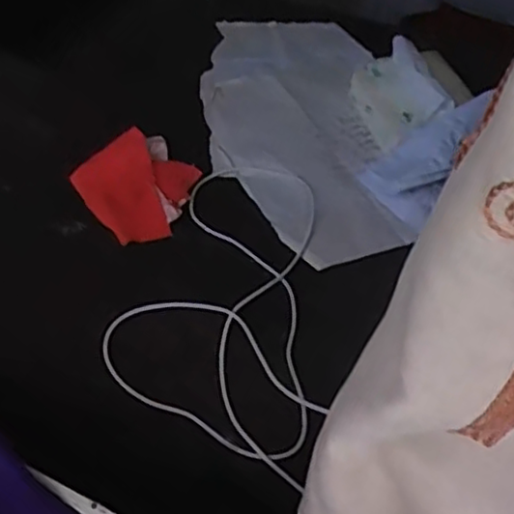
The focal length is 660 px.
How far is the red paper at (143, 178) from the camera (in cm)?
62.8
